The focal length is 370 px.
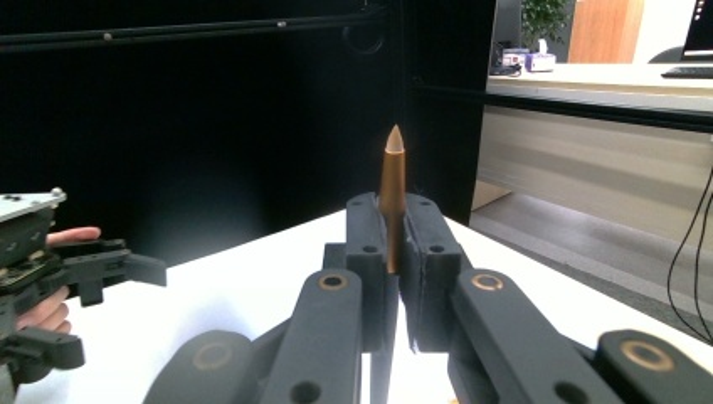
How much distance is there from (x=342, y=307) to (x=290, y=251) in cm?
49.8

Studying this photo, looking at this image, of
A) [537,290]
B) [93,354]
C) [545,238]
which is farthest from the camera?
[545,238]

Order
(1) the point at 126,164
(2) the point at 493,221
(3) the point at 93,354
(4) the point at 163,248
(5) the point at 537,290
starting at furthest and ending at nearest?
(2) the point at 493,221, (4) the point at 163,248, (1) the point at 126,164, (5) the point at 537,290, (3) the point at 93,354

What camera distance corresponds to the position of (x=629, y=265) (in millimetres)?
1431

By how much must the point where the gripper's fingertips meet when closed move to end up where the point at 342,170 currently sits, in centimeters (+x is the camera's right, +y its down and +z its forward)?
(-6.4, -12.8, 137.9)

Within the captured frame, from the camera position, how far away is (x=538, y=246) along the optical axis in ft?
5.441

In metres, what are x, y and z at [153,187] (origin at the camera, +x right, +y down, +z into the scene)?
(-0.630, -0.040, 1.134)

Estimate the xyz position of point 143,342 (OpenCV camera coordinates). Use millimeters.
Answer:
(-235, 157, 401)

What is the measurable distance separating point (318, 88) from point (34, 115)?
0.823m

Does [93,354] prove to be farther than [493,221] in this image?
No

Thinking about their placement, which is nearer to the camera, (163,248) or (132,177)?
(132,177)

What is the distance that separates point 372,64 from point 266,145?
52.6cm

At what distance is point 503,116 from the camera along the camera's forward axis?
159.0cm

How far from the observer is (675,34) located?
3.335 metres

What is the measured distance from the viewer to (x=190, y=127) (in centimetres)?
114.7

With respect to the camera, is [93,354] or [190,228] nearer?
[93,354]

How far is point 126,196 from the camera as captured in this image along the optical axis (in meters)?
1.100

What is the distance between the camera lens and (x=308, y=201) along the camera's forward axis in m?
1.445

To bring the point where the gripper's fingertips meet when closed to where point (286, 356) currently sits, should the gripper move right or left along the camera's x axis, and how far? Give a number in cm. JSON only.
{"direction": "left", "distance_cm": 1.9}

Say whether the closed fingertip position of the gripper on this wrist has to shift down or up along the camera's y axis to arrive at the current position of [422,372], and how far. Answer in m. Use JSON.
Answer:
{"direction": "down", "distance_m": 0.153}

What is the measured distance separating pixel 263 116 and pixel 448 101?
0.669 metres

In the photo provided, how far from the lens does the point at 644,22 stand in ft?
11.417

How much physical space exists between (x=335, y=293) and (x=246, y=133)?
126.1 centimetres

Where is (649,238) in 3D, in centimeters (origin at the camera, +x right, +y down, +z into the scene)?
(124.8, 15.9, 153.8)

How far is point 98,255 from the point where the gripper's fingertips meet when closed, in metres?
0.322

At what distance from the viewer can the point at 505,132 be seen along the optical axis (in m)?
1.601

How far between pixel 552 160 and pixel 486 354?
1617 millimetres
